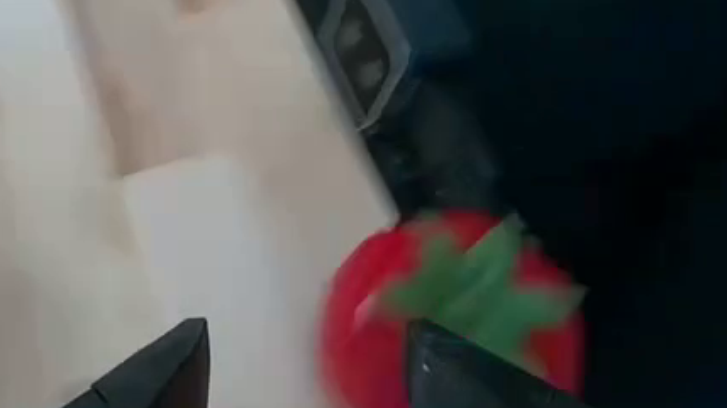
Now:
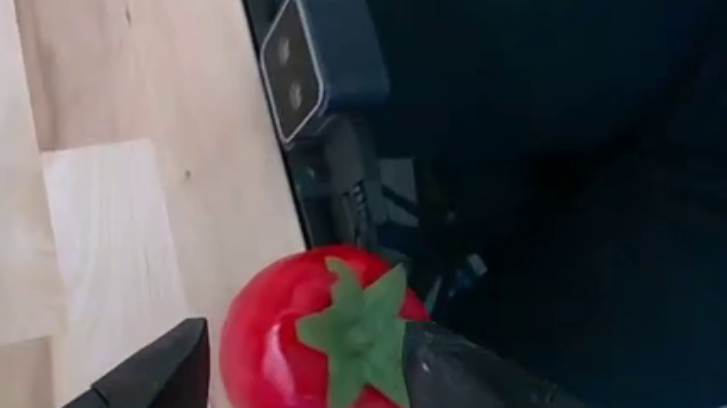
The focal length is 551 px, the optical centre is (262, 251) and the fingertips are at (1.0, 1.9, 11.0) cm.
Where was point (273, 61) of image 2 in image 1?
[342, 49]
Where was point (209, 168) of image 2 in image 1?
[286, 169]
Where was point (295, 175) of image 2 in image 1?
[382, 161]
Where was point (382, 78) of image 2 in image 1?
[463, 31]
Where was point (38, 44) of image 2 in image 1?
[105, 79]
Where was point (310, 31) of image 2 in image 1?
out of view
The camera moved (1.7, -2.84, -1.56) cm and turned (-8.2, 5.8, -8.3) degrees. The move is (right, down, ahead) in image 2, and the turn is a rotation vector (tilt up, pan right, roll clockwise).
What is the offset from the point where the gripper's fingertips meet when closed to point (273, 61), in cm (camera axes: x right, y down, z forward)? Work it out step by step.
Match in image 1: (342, 49)
Lens distortion: small
Corrected for the turn = (342, 49) rotated by (8.2, -5.8, 8.3) degrees = (325, -32)
Shift in y = -32 − 61 = -93 px
Pixels from centre = -32 − 251 = -283 px
Depth = (focal length × move down − pixels from centre × move ahead) ÷ shift = (551 × (-2.84) − (-283) × (-1.56)) ÷ (-93) = (-1564.84 − 441.48) ÷ (-93) = -2006.32 ÷ (-93) = 21.6 cm
Right of the camera = (x − centre x) × depth ÷ focal length = (273 − 262) × 21.6 ÷ 551 = 0.4 cm
Down from the camera = (y − centre y) × depth ÷ focal length = (61 − 251) × 21.6 ÷ 551 = -7.4 cm
Offset = (right, down, depth) − fingertips = (0.4, -7.4, 21.6) − (1.0, 1.9, 11.0) = (-0.6, -9.3, 10.6) cm
If I closed now, would that point be between the fingertips? no
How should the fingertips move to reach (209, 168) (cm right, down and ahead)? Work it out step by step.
Match in image 1: (286, 169)
Lens distortion: small
Corrected for the turn = (286, 169) rotated by (8.2, -5.8, 8.3) degrees = (248, 87)
Shift in y = 87 − 168 = -81 px
Pixels from centre = 87 − 251 = -164 px
Depth = (focal length × move down − pixels from centre × move ahead) ÷ shift = (551 × (-2.84) − (-164) × (-1.56)) ÷ (-81) = (-1564.84 − 255.84) ÷ (-81) = -1820.68 ÷ (-81) = 22.5 cm
Right of the camera = (x − centre x) × depth ÷ focal length = (209 − 262) × 22.5 ÷ 551 = -2.2 cm
Down from the camera = (y − centre y) × depth ÷ focal length = (168 − 251) × 22.5 ÷ 551 = -3.4 cm
Offset = (right, down, depth) − fingertips = (-2.2, -3.4, 22.5) − (1.0, 1.9, 11.0) = (-3.2, -5.3, 11.5) cm
If I closed now, would that point be between the fingertips? no
